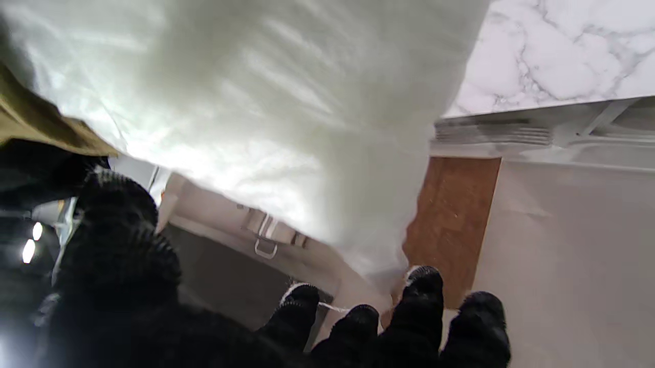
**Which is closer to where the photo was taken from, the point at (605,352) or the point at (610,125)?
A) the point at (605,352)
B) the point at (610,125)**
A

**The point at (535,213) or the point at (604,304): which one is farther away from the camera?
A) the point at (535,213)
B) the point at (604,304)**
A

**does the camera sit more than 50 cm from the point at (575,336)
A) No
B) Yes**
A

